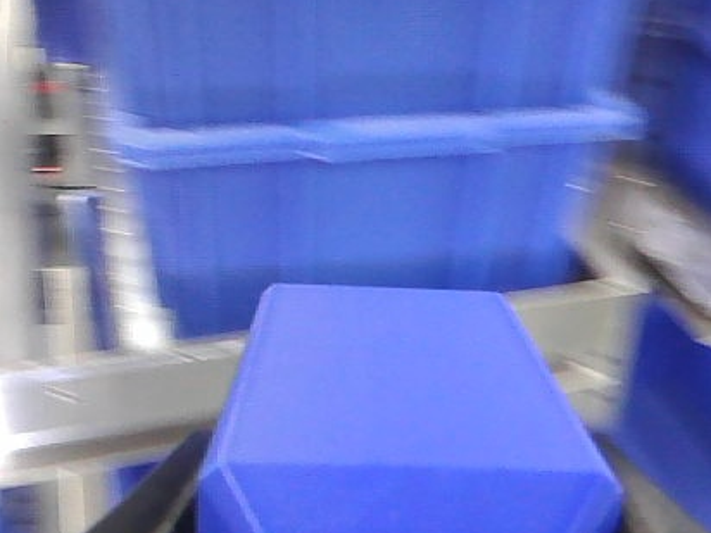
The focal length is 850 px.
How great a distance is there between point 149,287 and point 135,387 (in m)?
0.073

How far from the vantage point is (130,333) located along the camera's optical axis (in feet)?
2.088

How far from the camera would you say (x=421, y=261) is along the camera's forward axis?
2.181 ft

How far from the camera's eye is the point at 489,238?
66.7 cm

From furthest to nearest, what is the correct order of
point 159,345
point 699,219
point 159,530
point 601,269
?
point 699,219
point 601,269
point 159,345
point 159,530

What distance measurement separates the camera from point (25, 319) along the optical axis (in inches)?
25.63

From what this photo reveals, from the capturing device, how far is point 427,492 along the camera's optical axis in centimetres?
9.0

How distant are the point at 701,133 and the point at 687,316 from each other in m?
0.172

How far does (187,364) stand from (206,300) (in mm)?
51

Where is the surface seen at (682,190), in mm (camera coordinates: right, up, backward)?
(320, 74, -823)

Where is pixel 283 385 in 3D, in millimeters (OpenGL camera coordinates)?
(-9, -15, -108)

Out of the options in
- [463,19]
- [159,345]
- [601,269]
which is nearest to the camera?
[463,19]

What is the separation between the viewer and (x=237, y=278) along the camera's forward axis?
0.632 m

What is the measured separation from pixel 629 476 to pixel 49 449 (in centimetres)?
59.9

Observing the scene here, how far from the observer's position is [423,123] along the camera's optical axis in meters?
0.605

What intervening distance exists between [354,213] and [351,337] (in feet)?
1.643

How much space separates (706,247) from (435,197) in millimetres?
283

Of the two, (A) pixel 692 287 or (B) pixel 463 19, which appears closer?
(B) pixel 463 19

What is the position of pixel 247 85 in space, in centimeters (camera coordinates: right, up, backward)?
(-7.0, 11.8, -56.2)

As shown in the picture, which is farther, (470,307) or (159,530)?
(470,307)

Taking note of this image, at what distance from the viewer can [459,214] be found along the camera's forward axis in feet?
2.128

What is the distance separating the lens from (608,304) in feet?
2.304
